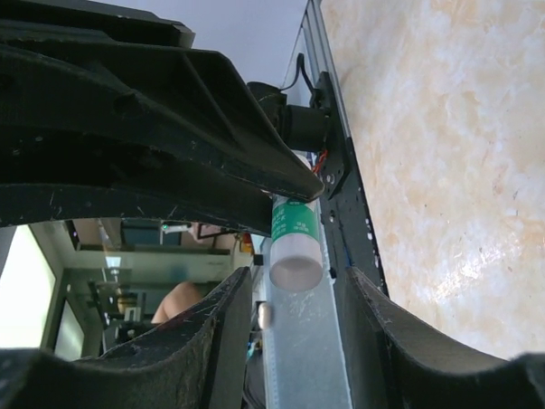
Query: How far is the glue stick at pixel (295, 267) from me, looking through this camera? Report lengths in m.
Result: 0.138 metres
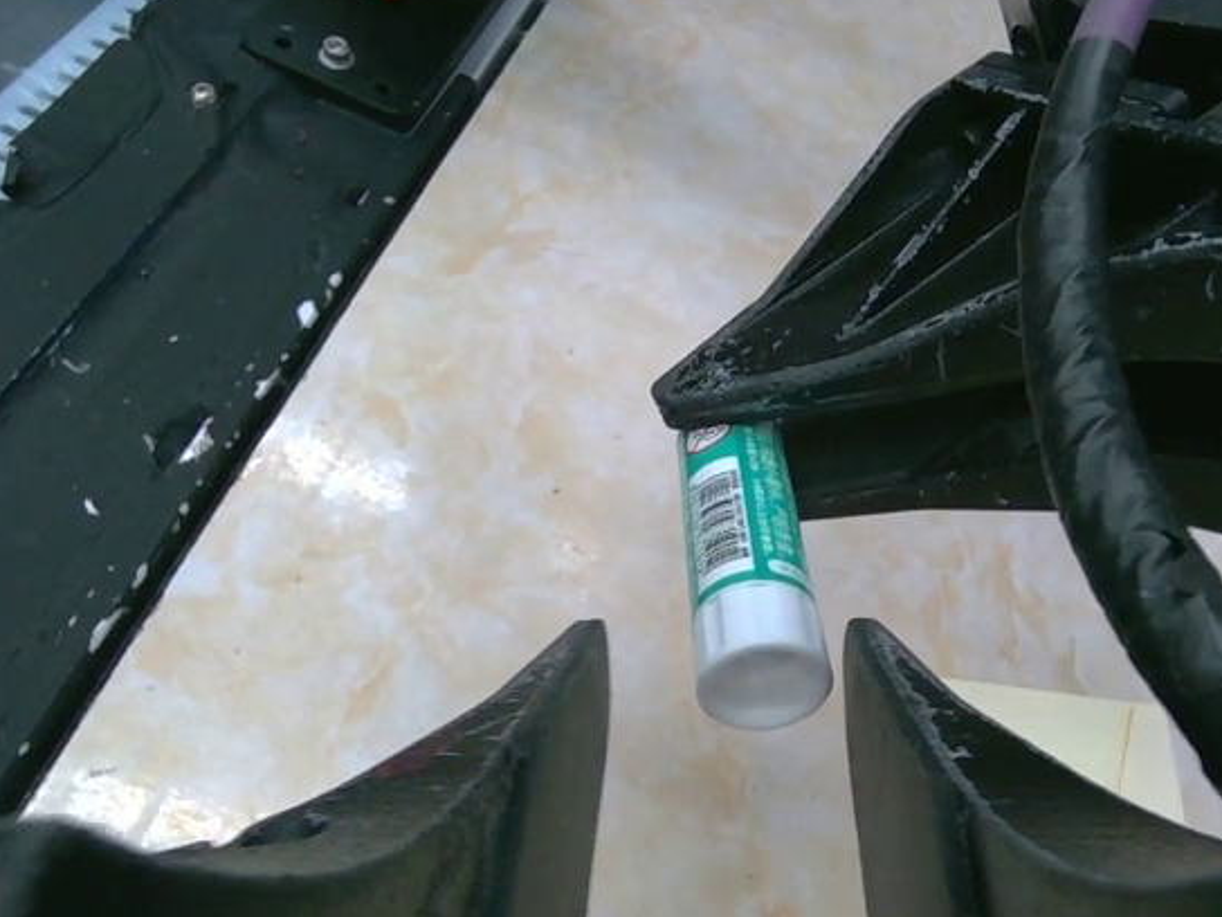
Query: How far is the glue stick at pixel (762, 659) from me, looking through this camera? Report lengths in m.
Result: 0.135 metres
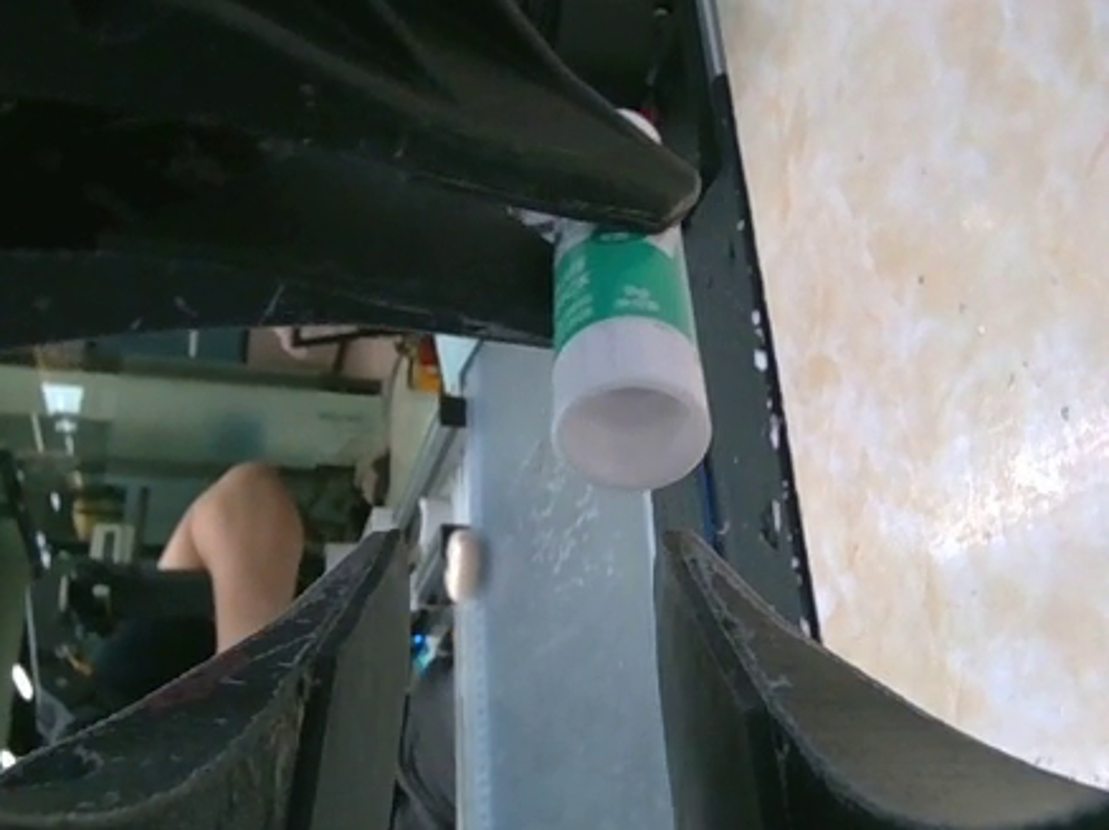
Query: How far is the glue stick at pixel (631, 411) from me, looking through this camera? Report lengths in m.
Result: 0.133 metres
